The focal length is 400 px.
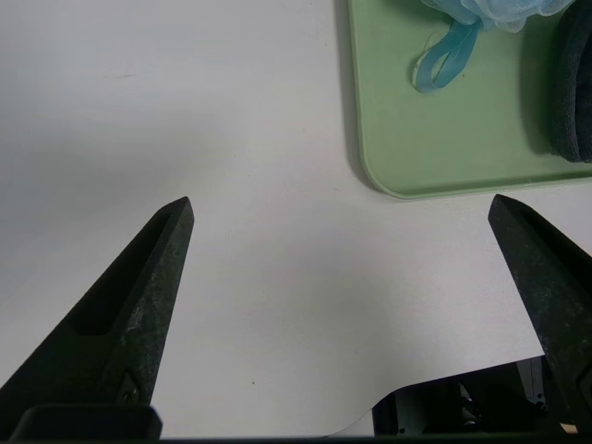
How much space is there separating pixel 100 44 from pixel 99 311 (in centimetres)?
22.0

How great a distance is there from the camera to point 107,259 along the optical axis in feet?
0.834

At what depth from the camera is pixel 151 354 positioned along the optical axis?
0.091 metres

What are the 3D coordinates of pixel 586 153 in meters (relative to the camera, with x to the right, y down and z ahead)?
(0.205, -0.048, 0.270)

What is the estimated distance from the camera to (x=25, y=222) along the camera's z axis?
0.244 meters

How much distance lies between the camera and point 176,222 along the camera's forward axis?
109 mm

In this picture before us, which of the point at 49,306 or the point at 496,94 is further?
the point at 496,94

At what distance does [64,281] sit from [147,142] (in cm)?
10.1

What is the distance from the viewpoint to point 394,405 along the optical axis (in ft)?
1.396

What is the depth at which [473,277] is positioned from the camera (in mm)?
303

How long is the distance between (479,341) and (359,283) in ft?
0.370

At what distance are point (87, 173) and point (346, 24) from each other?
0.195 metres

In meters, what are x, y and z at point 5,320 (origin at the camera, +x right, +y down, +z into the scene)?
(-0.177, 0.060, 0.246)

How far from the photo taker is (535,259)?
0.097m

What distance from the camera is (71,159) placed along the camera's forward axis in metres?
0.245

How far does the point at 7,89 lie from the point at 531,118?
0.357 meters

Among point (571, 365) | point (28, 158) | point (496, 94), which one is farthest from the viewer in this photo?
point (496, 94)

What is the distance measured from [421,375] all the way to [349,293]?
0.089m

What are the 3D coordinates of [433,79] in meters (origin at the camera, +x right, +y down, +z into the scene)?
(0.099, -0.102, 0.281)

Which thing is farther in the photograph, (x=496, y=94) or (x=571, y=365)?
(x=496, y=94)

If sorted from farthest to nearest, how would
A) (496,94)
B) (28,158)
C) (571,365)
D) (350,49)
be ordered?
(496,94) > (350,49) > (28,158) > (571,365)

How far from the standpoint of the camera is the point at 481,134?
0.961ft

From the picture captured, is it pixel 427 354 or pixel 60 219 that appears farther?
pixel 427 354
